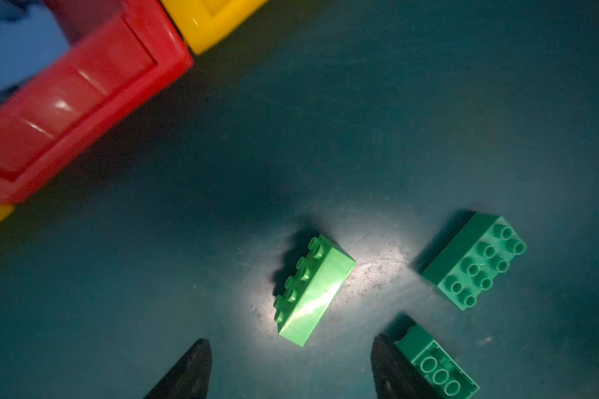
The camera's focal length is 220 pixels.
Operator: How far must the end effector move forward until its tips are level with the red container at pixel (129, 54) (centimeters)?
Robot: ~5.3 cm.
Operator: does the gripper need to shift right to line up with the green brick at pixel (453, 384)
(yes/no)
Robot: Yes.
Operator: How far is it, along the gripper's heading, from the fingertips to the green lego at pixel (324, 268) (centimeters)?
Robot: ~4.8 cm.
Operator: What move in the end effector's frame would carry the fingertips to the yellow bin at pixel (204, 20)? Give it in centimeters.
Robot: Left by 3.5 cm, up by 11.3 cm, forward by 6.0 cm.
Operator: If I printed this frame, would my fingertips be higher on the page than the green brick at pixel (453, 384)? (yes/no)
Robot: Yes.
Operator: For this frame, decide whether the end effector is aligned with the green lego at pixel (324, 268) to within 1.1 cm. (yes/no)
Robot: No.
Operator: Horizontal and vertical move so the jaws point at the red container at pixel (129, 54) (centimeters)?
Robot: Left by 6.7 cm, up by 10.1 cm.
